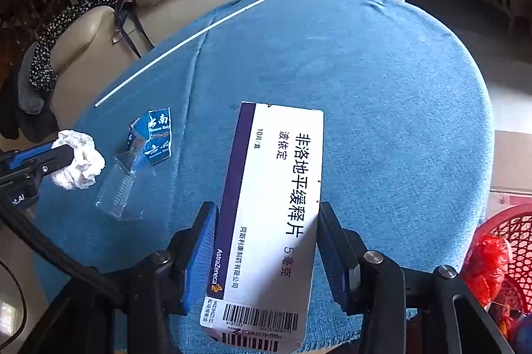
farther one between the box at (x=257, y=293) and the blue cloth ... The blue cloth
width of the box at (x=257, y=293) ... 1.7 inches
